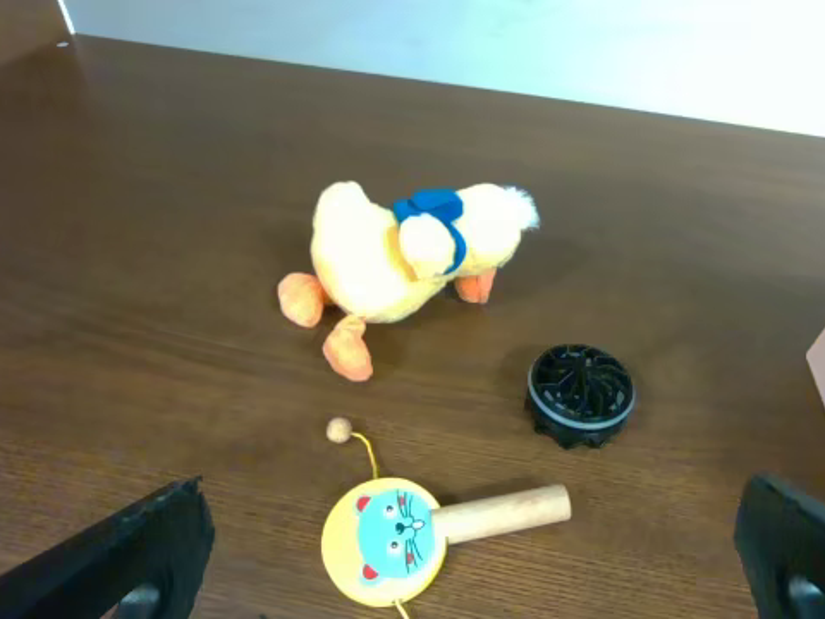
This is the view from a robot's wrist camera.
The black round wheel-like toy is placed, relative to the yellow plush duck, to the right in this shot.
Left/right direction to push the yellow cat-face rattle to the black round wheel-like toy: right.
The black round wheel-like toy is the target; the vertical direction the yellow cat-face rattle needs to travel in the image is up.
